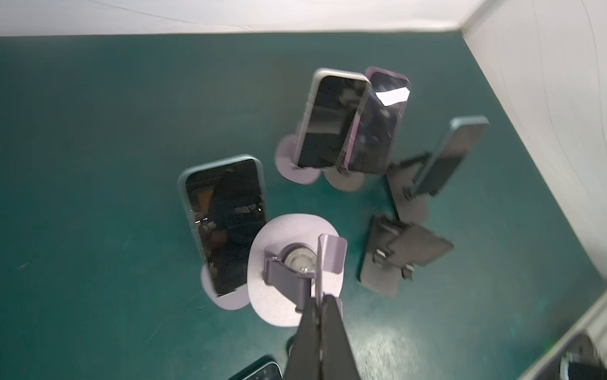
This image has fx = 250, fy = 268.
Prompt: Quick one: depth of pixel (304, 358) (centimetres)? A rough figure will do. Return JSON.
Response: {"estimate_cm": 7}

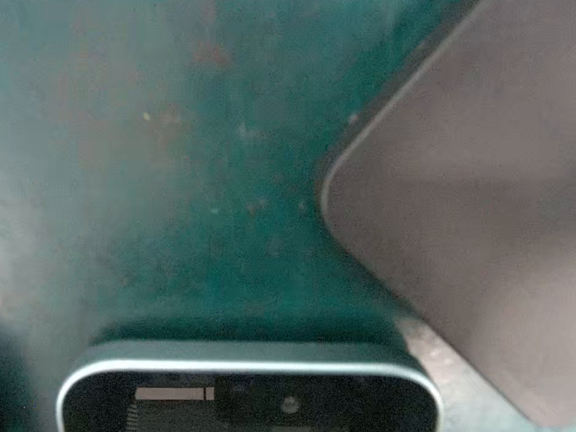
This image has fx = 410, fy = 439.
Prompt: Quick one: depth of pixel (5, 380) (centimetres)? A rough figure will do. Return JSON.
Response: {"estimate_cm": 8}

